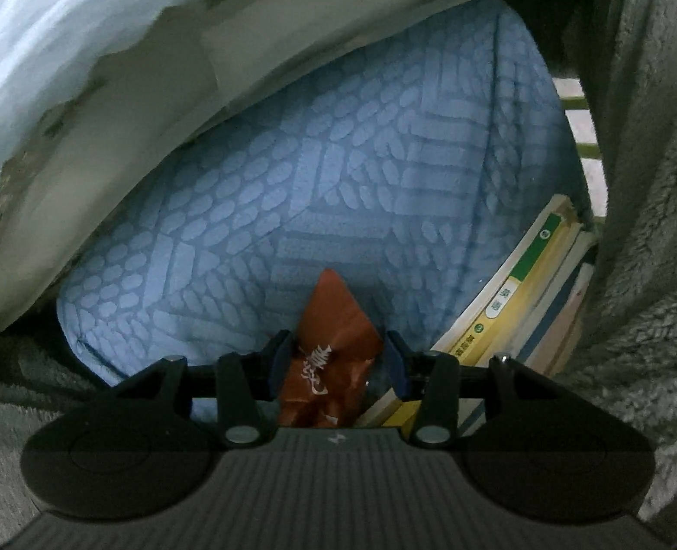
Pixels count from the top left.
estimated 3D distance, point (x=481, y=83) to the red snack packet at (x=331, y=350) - 17.3 centimeters
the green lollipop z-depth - green lollipop not visible
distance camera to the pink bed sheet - can't see any pink bed sheet
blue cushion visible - yes
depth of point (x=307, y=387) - 14.5 centimeters
